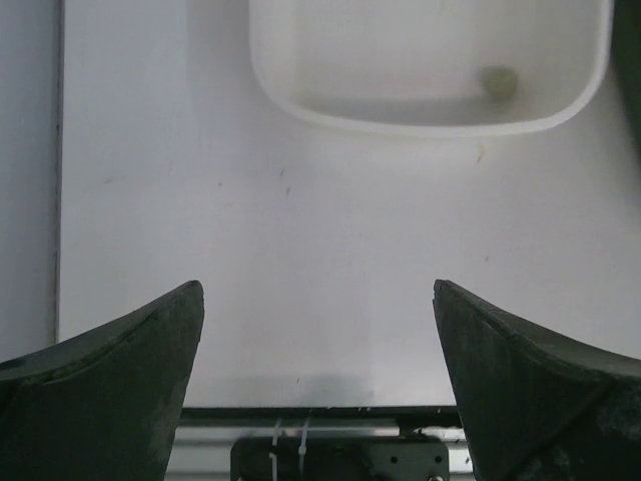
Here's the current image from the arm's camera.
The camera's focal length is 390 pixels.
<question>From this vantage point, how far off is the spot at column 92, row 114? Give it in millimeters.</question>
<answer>382 millimeters from the camera.</answer>
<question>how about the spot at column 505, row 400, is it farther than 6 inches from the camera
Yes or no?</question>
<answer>No.</answer>
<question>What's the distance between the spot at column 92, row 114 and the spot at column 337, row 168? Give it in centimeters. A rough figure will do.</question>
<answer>I get 25 centimeters.</answer>
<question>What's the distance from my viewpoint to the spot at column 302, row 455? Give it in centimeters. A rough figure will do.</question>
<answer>36 centimeters from the camera.</answer>
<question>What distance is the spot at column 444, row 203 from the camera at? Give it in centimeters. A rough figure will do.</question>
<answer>It's about 37 centimeters away.</answer>
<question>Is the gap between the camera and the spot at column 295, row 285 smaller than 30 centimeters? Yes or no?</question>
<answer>No.</answer>
